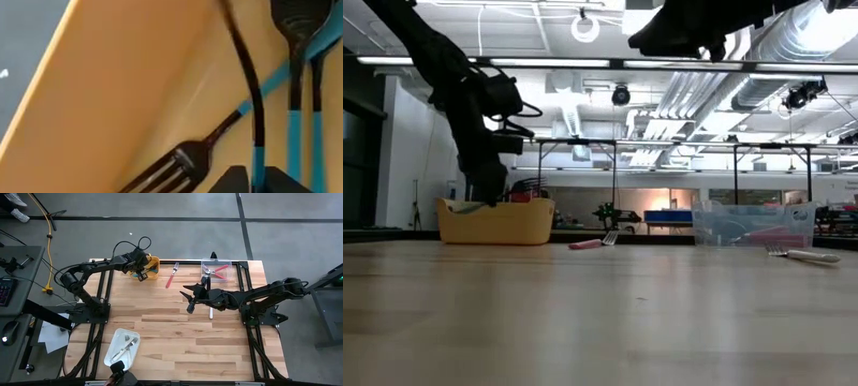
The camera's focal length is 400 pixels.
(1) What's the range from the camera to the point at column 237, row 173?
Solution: It's 3.8 inches away.
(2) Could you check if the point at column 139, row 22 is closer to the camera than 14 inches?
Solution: yes
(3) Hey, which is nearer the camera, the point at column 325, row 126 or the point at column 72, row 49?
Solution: Closer: the point at column 72, row 49
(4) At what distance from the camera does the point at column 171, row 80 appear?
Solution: Maybe 7.1 inches.
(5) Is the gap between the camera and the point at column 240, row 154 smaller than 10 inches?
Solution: yes
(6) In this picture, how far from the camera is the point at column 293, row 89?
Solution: I'd estimate 6.3 inches.
